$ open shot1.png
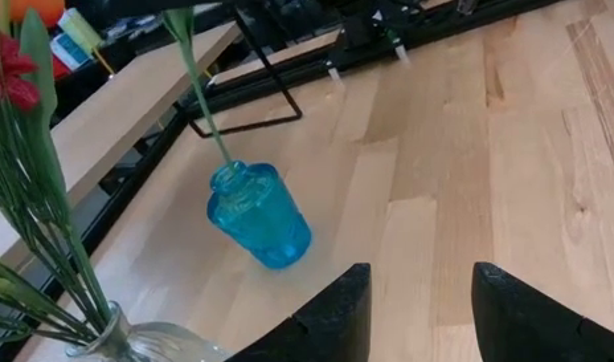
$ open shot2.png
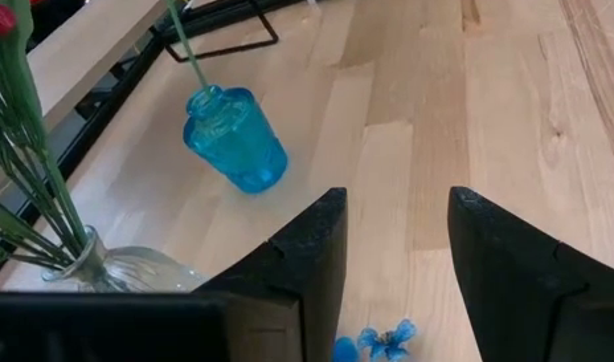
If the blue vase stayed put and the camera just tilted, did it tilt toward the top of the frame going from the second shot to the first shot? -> yes
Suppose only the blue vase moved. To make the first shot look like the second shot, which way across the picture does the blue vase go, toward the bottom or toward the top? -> toward the top
